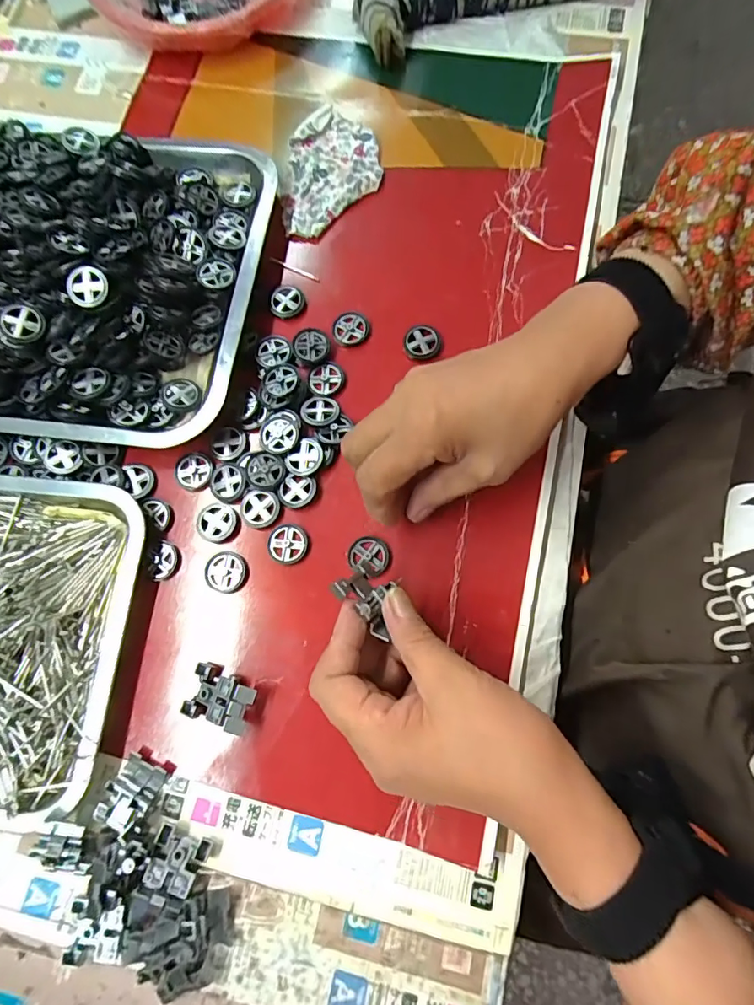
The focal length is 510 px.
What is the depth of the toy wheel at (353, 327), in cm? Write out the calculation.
Endpoints: (332, 329), (370, 329)
Physical size ≈ 2.9 cm
Apparent size = 370 - 332 = 38 px
Depth = focal length * physical size / apparent size = 510 * 2.9 / 38 = 38.9 cm
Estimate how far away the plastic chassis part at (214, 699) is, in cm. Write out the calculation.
Endpoints: (183, 701), (247, 725)
Physical size ≈ 4.2 cm
Apparent size = sqrt((247 - 183)^2 + (725 - 701)^2) = 68 px
Depth = focal length * physical size / apparent size = 510 * 4.2 / 68 = 31.5 cm
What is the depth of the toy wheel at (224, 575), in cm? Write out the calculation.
Endpoints: (204, 572), (249, 572)
Physical size ≈ 3.0 cm
Apparent size = 249 - 204 = 45 px
Depth = focal length * physical size / apparent size = 510 * 3.0 / 45 = 34.0 cm
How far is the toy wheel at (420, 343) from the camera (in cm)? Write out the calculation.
Endpoints: (402, 343), (443, 343)
Physical size ≈ 3.0 cm
Apparent size = 443 - 402 = 41 px
Depth = focal length * physical size / apparent size = 510 * 3.0 / 41 = 37.3 cm
